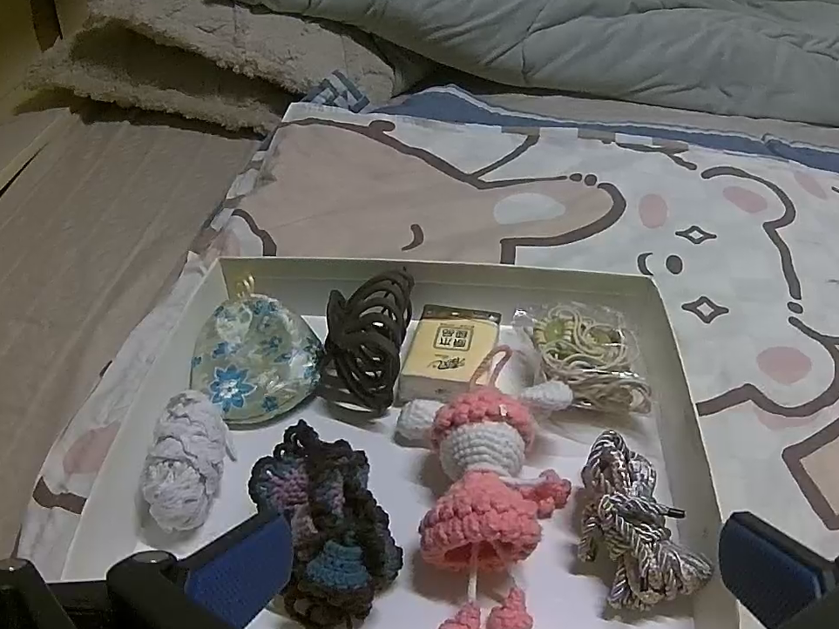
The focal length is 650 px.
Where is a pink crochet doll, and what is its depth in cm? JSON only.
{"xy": [480, 477], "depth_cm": 31.9}
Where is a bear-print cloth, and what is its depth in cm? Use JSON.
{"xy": [813, 251], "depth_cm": 55.5}
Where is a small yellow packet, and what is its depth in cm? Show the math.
Position in the image: (450, 355)
Endpoints: (409, 348), (490, 358)
Apparent span = √((490 − 409)² + (358 − 348)²) = 82 px
Physical span ≈ 5.1 cm
Distance from the camera = focal length × physical span / apparent span = 650 × 5.1 / 82 = 40.4 cm
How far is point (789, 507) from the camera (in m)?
0.361
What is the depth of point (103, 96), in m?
0.659
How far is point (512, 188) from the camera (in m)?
0.600
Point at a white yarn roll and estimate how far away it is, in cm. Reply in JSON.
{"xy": [180, 470], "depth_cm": 30.8}
